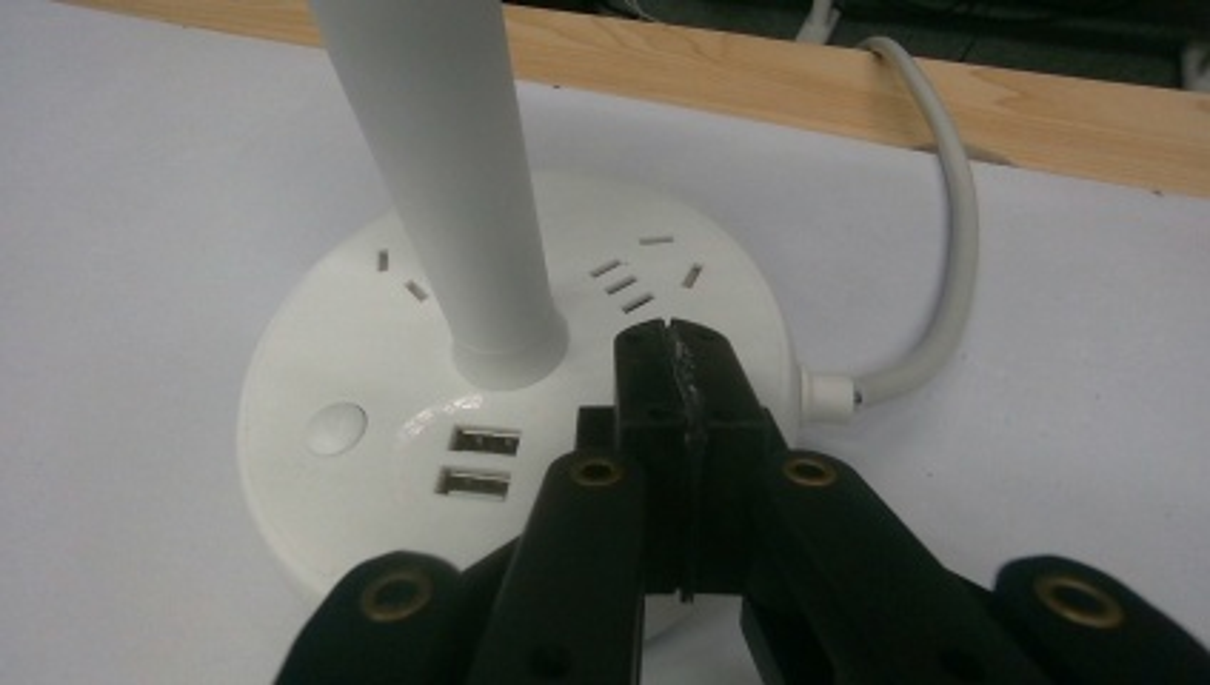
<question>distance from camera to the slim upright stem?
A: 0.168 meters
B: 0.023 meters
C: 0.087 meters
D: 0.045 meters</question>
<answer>C</answer>
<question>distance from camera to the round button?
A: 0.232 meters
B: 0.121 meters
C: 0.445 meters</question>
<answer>B</answer>
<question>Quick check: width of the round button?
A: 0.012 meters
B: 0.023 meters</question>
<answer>A</answer>
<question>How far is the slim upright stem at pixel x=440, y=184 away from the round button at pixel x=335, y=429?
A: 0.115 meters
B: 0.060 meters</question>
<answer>B</answer>
